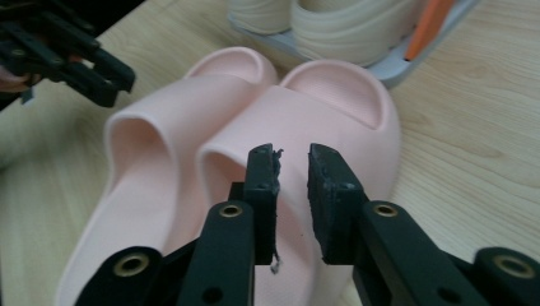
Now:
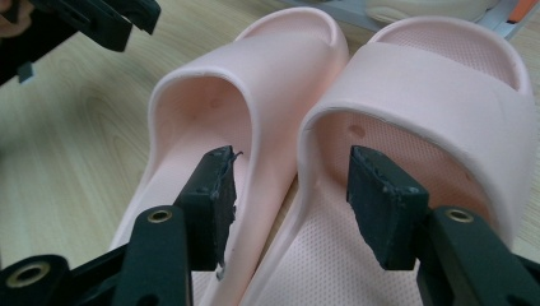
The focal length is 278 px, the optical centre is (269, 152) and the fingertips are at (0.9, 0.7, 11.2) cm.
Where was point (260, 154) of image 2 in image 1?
[181, 178]
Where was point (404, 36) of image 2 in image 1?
[309, 76]
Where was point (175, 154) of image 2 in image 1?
[133, 172]
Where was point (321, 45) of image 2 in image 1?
[243, 85]
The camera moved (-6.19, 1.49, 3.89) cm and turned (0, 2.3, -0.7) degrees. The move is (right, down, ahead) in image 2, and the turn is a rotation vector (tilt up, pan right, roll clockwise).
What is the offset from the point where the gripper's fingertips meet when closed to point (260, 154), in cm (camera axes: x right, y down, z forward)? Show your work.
Same point in image 1: (181, 178)
Lens distortion: small
With the camera's turn undone = (181, 178) rotated by (0, -2.3, 0.7) degrees = (168, 177)
Parallax in x = 168 - 260 = -92 px
Pixels from centre = 168 - 269 = -101 px
Depth = (focal length * move right - pixels from centre * move ahead) / parallax = (278 * (-6.19) - (-101) * 3.89) / (-92) = (-1720.82 - (-392.89)) / (-92) = -1327.93 / (-92) = 14.4 cm
Right of the camera = (x - centre x) * depth / focal length = (260 - 269) * 14.4 / 278 = -0.5 cm
Down from the camera = (y - centre y) * depth / focal length = (154 - 152) * 14.4 / 278 = 0.1 cm
Offset = (right, down, depth) - fingertips = (-0.5, 0.1, 14.4) - (0.9, 0.7, 11.2) = (-1.4, -0.6, 3.2) cm
If I closed now, would that point be between the fingertips? no
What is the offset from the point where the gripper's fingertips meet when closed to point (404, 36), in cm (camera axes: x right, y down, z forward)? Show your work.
Same point in image 1: (309, 76)
Lens distortion: small
With the camera's turn undone = (309, 76) rotated by (0, -2.3, 0.7) degrees = (299, 77)
Parallax in x = 299 - 404 = -105 px
Pixels from centre = 299 - 269 = 30 px
Depth = (focal length * move right - pixels from centre * move ahead) / parallax = (278 * (-6.19) - 30 * 3.89) / (-105) = (-1720.82 - 116.7) / (-105) = -1837.52 / (-105) = 17.5 cm
Right of the camera = (x - centre x) * depth / focal length = (404 - 269) * 17.5 / 278 = 8.5 cm
Down from the camera = (y - centre y) * depth / focal length = (36 - 152) * 17.5 / 278 = -7.3 cm
Offset = (right, down, depth) - fingertips = (8.5, -7.3, 17.5) - (0.9, 0.7, 11.2) = (7.6, -8.0, 6.3) cm
If I closed now, would that point be between the fingertips? no
